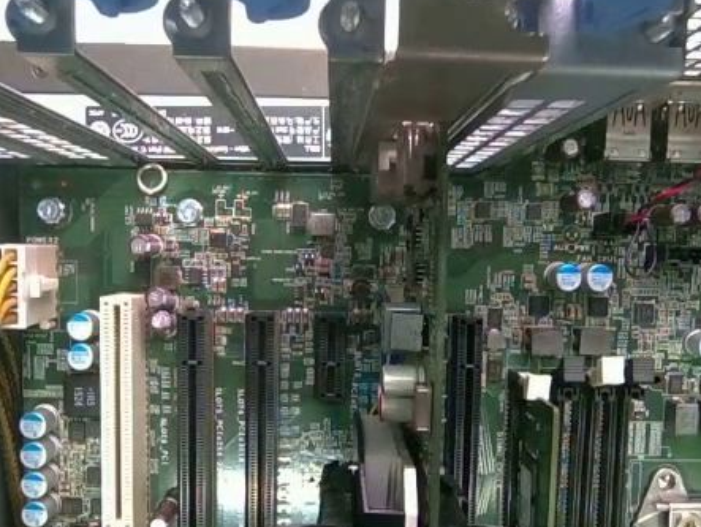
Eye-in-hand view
[request] Report the depth value at the motherboard at (323, 269). Report lengths in centimeters. Tell me briefly.
[reply] About 19.1 cm.
[request] Next: the spot at pixel (587, 391) or the spot at pixel (119, 122), which is closer to the camera? Answer in a sentence.
[reply] The spot at pixel (119, 122) is closest.
[request] distance the motherboard at (323, 269) and the spot at pixel (674, 235)
Report lengths in centimeters. Tell me briefly.
[reply] About 10.9 cm apart.
